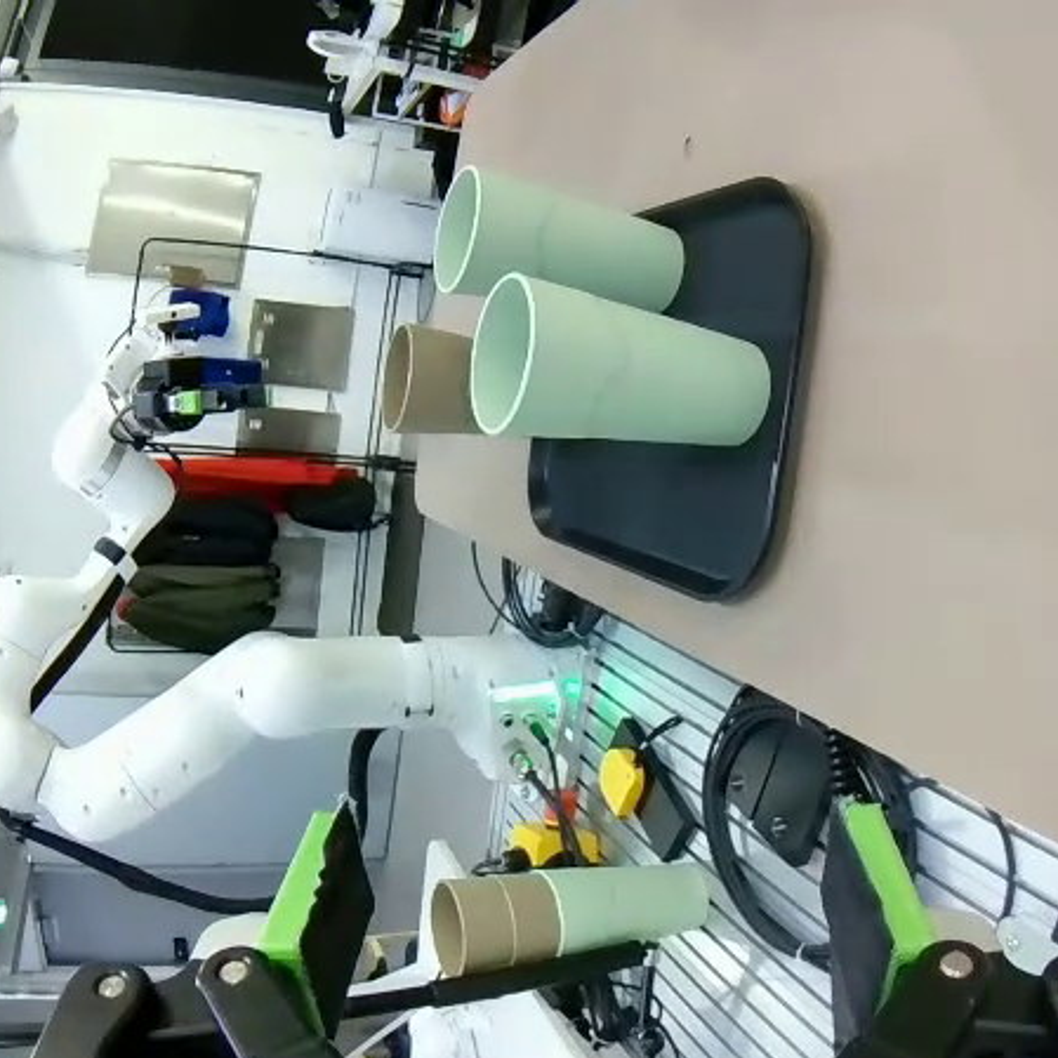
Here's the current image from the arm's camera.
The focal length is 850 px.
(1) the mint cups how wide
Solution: Approx. 76 millimeters
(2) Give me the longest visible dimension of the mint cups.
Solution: Approx. 175 millimeters
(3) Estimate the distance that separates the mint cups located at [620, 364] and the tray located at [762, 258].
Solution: Approx. 138 millimeters
